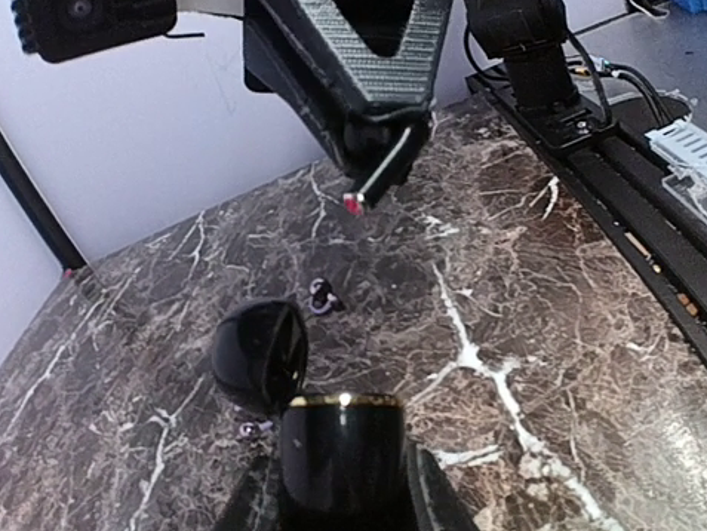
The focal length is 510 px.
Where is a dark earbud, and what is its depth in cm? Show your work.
Pixel: (320, 292)
Edge pixels: (313, 280), (330, 314)
Size in pixels = sqrt((330 - 313)^2 + (314 - 280)^2) = 38 px
Actual size: about 3.0 cm
Distance from the camera = focal length * actual size / size in pixels = 510 * 3.0 / 38 = 40.3 cm
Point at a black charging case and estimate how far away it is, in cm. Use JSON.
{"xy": [341, 478], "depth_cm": 7.0}
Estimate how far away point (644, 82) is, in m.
0.416
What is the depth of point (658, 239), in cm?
27.3
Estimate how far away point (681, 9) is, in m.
0.546
